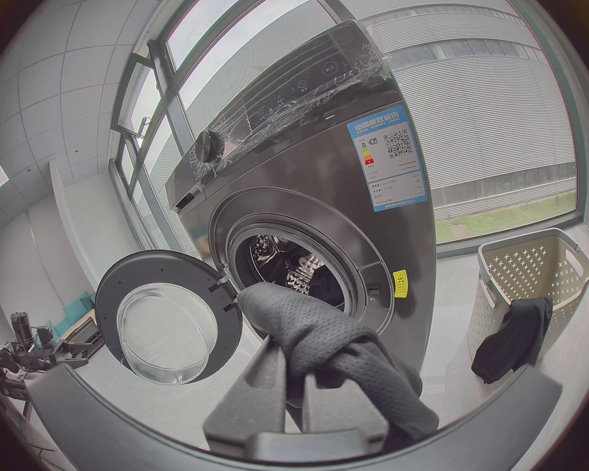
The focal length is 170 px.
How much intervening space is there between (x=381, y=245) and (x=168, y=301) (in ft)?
1.591

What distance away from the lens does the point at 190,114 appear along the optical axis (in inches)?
45.22

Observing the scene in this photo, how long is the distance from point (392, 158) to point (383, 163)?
1.1 centimetres

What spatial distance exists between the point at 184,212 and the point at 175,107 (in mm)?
1537

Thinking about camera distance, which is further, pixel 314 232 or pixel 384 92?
pixel 314 232

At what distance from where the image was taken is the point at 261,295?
102mm

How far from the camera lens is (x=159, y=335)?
1.112 ft

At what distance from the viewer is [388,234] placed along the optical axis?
0.202 metres

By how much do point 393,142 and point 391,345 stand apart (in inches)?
15.00

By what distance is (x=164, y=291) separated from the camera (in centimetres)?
35.5

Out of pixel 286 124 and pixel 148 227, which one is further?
pixel 148 227

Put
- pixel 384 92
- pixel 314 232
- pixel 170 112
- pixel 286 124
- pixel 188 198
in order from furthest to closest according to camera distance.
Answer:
1. pixel 170 112
2. pixel 188 198
3. pixel 314 232
4. pixel 286 124
5. pixel 384 92

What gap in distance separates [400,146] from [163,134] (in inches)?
91.64

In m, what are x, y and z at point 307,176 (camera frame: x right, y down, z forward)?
(0.018, -0.079, 0.217)

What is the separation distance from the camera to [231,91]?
908mm

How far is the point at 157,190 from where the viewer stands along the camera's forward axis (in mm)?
2022

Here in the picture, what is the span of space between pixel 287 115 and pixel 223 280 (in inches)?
17.08

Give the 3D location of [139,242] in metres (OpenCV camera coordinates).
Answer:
(-3.260, 0.149, 2.707)

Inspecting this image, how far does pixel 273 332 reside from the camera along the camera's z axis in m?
0.080

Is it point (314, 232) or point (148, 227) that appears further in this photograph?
point (148, 227)

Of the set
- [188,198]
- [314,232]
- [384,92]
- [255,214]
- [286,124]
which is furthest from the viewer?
[188,198]

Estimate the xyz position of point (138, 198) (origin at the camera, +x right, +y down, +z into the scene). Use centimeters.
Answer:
(-306.9, -74.4, 248.8)

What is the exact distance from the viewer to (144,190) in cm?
205.4
